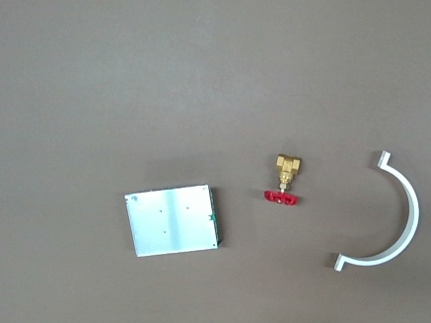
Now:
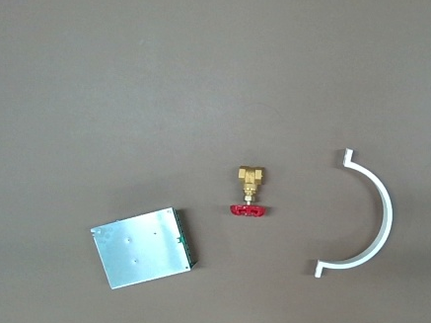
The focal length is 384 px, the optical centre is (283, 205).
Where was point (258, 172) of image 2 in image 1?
[296, 162]
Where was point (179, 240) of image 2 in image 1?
[210, 217]
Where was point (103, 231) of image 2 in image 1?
[136, 199]
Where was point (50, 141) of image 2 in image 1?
[94, 104]
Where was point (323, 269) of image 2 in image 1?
[345, 263]
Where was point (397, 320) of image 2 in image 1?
[404, 321]
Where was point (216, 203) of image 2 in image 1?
[250, 187]
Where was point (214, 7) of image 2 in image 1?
out of view
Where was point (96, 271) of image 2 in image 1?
[122, 236]
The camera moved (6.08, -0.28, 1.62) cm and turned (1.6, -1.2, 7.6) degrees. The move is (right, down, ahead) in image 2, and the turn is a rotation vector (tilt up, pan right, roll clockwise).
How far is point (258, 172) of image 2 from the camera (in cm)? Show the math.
Same point in image 1: (296, 162)
Lens distortion: small
Without the rotation = (296, 162) rotated by (-1.6, 1.2, -7.6) degrees = (299, 171)
Parallax in x = 299 - 258 = 41 px
Pixels from centre = 299 - 283 = 16 px
Depth = (focal length × move right - pixels from centre × move ahead) / parallax = (384 × 6.08 - 16 × 1.62) / 41 = (2334.72 - 25.92) / 41 = 2308.8 / 41 = 56.3 cm
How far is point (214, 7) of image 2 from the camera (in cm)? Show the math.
Same point in image 1: out of view, so can't triangulate
Depth ≈ 54.7 cm
